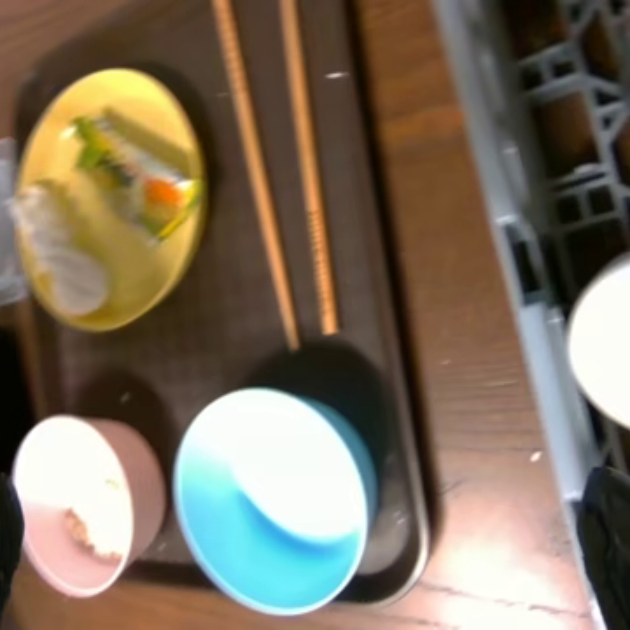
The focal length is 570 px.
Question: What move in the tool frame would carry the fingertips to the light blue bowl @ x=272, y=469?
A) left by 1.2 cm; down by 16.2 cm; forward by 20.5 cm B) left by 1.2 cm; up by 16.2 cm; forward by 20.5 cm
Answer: A

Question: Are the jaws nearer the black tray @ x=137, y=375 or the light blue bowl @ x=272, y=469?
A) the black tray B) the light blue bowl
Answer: B

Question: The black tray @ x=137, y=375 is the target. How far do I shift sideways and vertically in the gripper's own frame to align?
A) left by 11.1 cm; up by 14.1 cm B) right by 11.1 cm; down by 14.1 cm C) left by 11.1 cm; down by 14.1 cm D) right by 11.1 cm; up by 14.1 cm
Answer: C

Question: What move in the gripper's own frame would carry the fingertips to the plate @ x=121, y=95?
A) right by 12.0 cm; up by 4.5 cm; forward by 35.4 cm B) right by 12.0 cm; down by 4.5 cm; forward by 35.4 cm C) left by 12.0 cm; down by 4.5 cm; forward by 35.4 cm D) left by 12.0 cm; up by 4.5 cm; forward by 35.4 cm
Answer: D

